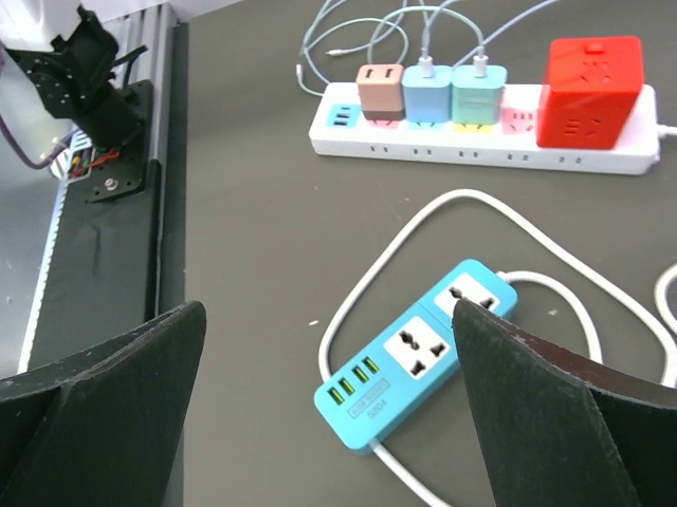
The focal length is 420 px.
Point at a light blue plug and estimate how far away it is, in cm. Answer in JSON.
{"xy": [476, 95], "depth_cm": 34.8}
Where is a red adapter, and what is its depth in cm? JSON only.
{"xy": [593, 81], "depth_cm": 29.4}
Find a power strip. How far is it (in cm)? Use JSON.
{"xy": [365, 400], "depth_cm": 27.5}
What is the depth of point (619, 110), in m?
0.30
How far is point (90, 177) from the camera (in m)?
0.49
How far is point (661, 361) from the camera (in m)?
0.28
